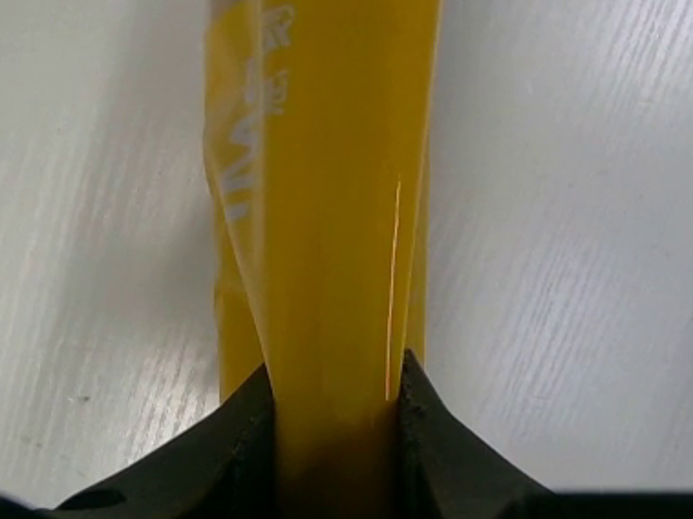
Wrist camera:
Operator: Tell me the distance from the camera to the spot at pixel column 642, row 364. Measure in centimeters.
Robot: 24.0 cm
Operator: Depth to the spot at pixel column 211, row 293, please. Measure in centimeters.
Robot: 22.4 cm
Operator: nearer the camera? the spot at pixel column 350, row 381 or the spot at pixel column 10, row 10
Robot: the spot at pixel column 350, row 381
